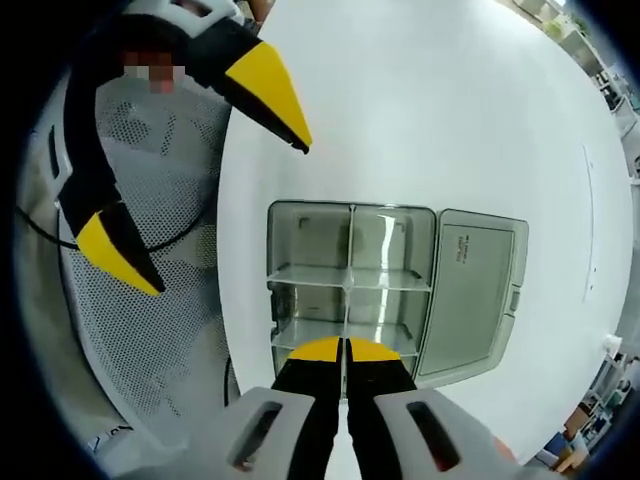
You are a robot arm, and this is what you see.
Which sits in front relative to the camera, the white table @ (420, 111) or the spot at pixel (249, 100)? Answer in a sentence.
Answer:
When the white table @ (420, 111) and the spot at pixel (249, 100) are compared by distance to the camera, the closer is the spot at pixel (249, 100).
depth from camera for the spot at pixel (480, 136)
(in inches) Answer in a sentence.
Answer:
The distance from the camera to the spot at pixel (480, 136) is 6.5 in.
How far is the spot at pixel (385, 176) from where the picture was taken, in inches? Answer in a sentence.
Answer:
The spot at pixel (385, 176) is at a depth of 7.0 in.
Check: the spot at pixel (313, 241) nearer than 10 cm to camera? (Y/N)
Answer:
N
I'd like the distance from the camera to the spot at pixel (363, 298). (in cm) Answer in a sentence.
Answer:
The spot at pixel (363, 298) is at a depth of 18.5 cm.
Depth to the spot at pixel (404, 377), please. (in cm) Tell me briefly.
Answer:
The spot at pixel (404, 377) sits 6.3 cm from the camera.
